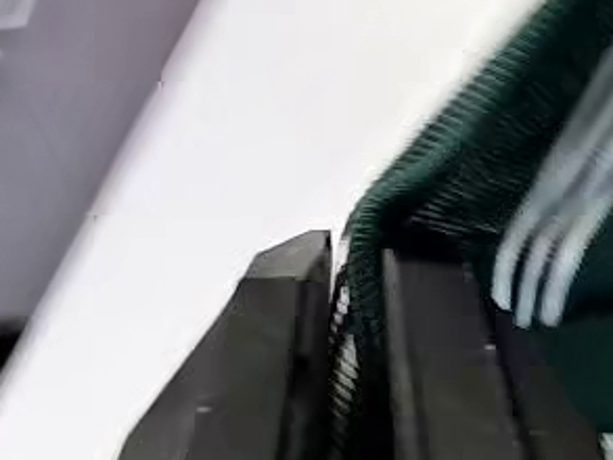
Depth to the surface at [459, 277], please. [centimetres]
7.7 cm
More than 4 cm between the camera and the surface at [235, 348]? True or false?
True
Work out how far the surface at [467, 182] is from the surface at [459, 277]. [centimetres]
2.0 cm
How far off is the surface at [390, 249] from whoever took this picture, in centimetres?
8.2 cm
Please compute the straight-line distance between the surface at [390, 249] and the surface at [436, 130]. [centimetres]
1.8 cm
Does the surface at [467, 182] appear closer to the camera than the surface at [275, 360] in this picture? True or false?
False
